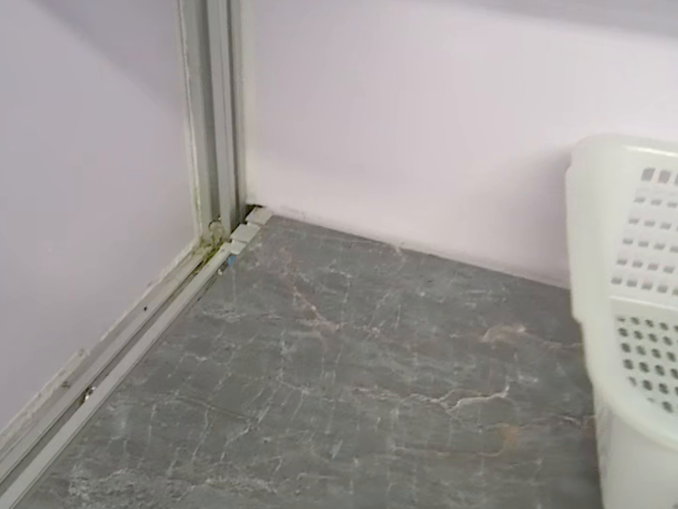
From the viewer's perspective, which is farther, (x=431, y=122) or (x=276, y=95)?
(x=276, y=95)

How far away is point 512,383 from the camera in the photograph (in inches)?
15.06

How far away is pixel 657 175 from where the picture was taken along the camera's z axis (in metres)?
0.422

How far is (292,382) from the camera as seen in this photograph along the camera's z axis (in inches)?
14.85

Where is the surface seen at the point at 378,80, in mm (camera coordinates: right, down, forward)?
(31, -120, 487)

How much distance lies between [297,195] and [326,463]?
271mm

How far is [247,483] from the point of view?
0.317 m

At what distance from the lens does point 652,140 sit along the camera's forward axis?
42.5 cm

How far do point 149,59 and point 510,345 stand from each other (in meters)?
0.303

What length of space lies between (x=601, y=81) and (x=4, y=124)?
36.7 centimetres

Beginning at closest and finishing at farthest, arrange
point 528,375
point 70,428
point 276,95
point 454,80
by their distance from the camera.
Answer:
point 70,428 → point 528,375 → point 454,80 → point 276,95

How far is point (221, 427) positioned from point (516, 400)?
0.175 metres

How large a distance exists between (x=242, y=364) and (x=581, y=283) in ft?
0.674

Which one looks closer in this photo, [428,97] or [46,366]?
[46,366]

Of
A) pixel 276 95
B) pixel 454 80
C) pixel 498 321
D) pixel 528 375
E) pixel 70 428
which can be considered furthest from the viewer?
pixel 276 95

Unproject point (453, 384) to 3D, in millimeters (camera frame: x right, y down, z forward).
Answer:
(71, 75, 380)

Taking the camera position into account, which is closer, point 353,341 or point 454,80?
point 353,341

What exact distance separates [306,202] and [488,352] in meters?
0.217

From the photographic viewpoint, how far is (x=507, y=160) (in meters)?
0.476

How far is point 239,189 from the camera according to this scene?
56.2 centimetres

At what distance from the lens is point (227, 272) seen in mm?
466

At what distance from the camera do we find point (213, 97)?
1.685ft

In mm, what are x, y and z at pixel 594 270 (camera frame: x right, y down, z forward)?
(120, 8, 295)
